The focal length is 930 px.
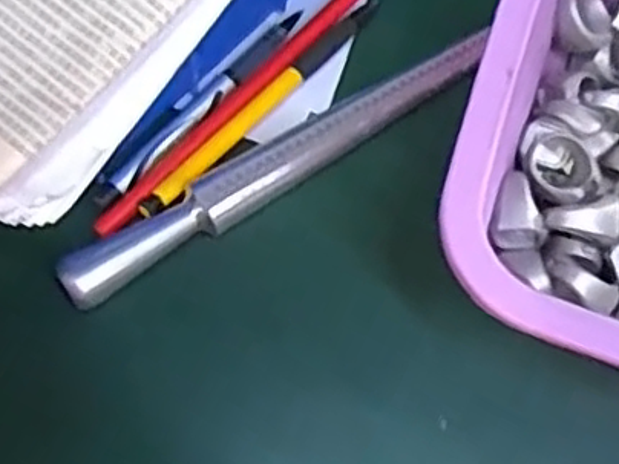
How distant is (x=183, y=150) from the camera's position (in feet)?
1.255

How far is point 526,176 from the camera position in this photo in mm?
359

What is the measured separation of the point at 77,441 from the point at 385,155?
16.9 cm

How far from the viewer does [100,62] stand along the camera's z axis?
28.6cm

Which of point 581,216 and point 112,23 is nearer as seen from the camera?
point 112,23

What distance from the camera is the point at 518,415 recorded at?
1.223 ft

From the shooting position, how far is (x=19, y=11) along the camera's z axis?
29.1 cm

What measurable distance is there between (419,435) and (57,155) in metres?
0.179

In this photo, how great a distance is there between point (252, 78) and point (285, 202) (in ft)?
0.190

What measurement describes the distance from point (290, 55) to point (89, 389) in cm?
16.3

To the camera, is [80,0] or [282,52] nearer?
[80,0]

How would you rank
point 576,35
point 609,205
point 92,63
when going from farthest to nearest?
1. point 576,35
2. point 609,205
3. point 92,63

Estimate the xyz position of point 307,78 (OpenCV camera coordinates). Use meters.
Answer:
(-0.001, -0.066, 0.399)

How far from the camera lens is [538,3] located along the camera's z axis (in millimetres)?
333

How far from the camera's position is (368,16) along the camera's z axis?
41.5 cm

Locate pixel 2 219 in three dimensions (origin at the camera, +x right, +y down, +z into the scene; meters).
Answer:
(-0.096, -0.004, 0.284)

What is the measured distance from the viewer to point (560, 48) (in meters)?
0.410

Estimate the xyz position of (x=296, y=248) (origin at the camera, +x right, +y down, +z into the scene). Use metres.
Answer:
(-0.005, 0.007, 0.380)

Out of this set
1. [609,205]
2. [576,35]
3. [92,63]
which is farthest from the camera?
[576,35]

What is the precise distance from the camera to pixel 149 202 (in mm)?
371

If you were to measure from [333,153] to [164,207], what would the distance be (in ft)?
0.238

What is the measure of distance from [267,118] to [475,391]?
14.0cm
